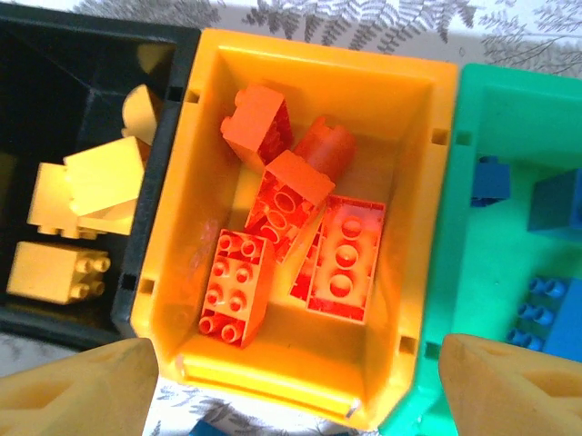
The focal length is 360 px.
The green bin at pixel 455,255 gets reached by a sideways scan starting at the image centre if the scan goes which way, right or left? right
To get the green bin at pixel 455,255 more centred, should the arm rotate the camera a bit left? no
